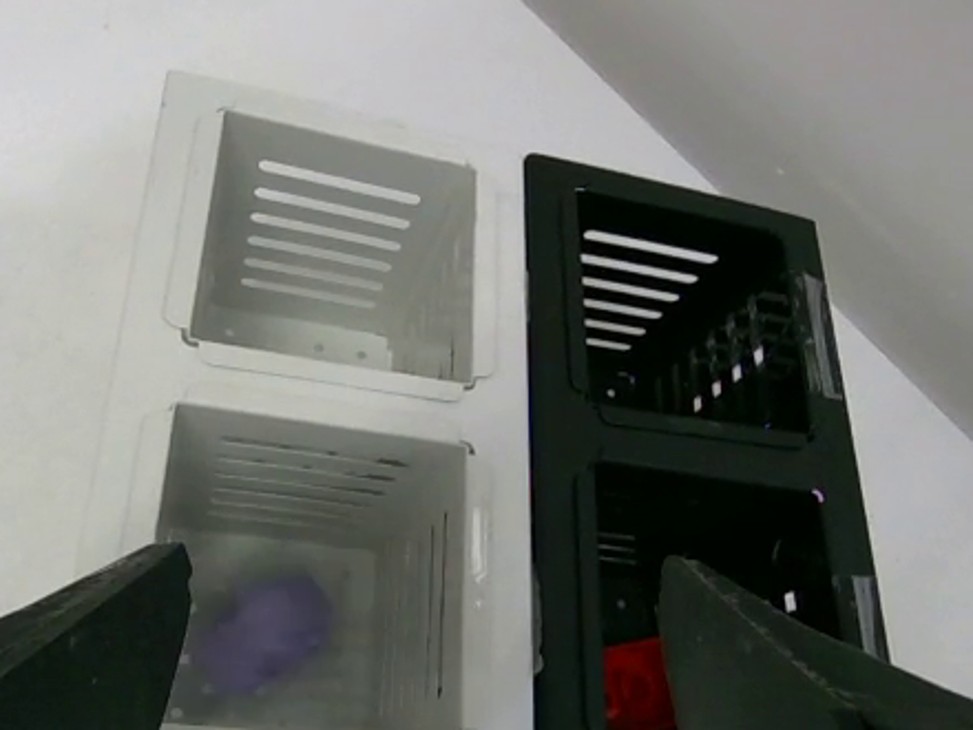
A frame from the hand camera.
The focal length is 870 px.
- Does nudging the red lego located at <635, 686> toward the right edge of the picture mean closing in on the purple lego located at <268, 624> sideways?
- No.
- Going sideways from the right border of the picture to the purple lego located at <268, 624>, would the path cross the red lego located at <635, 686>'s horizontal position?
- Yes.
